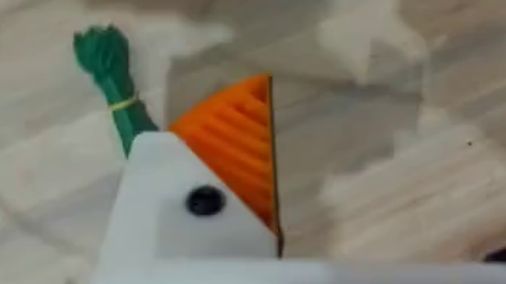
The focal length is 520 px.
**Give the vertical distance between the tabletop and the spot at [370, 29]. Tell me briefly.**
Measured up from the tabletop, the spot at [370, 29] is at 0.0 cm.

